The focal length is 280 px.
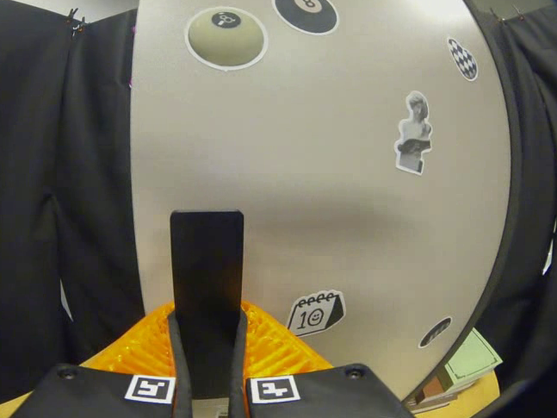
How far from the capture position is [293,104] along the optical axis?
15.1cm

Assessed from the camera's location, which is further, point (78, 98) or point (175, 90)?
point (78, 98)

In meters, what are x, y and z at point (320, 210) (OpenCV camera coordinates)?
(0.025, 0.001, 0.162)

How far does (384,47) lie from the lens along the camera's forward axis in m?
0.168

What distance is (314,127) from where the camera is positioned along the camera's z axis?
0.155 metres

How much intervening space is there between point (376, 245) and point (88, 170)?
52.6 centimetres

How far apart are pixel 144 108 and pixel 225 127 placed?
0.048 meters

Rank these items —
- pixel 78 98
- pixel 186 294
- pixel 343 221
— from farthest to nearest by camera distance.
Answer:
1. pixel 78 98
2. pixel 343 221
3. pixel 186 294

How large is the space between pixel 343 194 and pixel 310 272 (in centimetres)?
5.7

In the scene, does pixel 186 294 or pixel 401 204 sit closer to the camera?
pixel 186 294

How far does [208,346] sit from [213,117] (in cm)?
13.8

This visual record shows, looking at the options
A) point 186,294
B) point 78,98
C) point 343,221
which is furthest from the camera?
point 78,98

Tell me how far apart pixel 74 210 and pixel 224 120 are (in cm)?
48.3

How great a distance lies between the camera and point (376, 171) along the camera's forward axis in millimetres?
173

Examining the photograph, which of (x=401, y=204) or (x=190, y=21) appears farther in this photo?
(x=401, y=204)

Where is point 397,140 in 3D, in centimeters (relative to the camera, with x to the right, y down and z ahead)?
(8.6, -5.1, 17.6)

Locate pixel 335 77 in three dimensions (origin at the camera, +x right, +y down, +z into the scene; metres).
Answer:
(0.041, -0.092, 0.156)

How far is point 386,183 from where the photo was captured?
6.98 inches

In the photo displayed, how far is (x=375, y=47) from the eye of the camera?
0.165m

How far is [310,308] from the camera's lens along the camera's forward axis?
172 millimetres

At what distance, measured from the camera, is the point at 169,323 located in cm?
10.8

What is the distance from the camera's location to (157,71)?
126mm

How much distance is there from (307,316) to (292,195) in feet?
0.305
